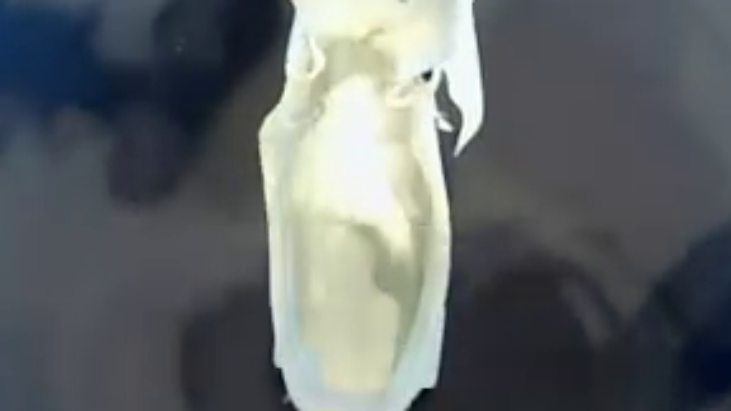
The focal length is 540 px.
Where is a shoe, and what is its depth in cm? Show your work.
Location: (356, 191)
Edge pixels: (260, 154), (443, 168)
Apparent size = √((443 - 260)² + (168 - 154)²) = 184 px
Real size ≈ 7.2 cm
Distance = focal length · real size / apparent size = 540 · 7.2 / 184 = 21.1 cm
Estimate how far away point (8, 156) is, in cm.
28.9
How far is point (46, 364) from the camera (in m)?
0.292
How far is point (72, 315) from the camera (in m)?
0.293
